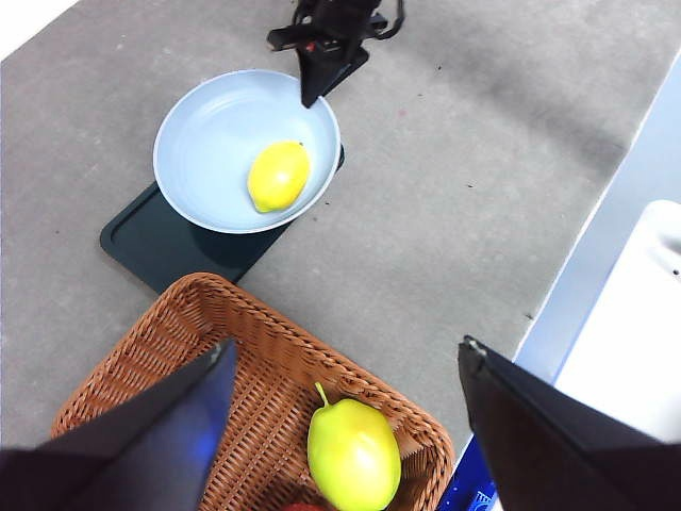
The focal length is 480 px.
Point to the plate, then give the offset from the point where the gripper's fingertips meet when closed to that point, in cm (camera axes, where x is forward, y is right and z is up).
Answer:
(208, 128), offset (47.3, -17.6, 18.7)

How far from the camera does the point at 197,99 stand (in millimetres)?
591

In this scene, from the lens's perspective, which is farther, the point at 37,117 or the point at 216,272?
the point at 37,117

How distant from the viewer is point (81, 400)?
413 millimetres

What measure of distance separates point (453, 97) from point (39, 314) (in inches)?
21.55

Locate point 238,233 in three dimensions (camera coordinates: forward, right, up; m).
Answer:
(0.517, -0.118, 0.024)

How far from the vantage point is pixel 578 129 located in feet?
1.939

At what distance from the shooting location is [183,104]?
0.582m

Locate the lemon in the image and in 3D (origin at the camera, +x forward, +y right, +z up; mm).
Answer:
(279, 176), at (520, -75, 86)

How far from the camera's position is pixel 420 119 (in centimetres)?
61.1

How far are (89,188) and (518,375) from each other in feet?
2.003

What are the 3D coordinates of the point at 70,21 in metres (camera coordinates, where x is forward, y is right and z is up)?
(0.728, -0.418, 0.353)

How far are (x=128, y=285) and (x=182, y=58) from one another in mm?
347

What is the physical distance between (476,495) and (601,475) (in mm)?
388

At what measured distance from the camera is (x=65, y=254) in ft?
1.811

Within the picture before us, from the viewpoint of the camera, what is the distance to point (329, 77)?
0.535 meters

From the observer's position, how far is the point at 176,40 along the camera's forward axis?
69.9cm

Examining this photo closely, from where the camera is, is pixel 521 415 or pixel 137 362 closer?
pixel 521 415

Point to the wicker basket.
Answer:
[161, 373]
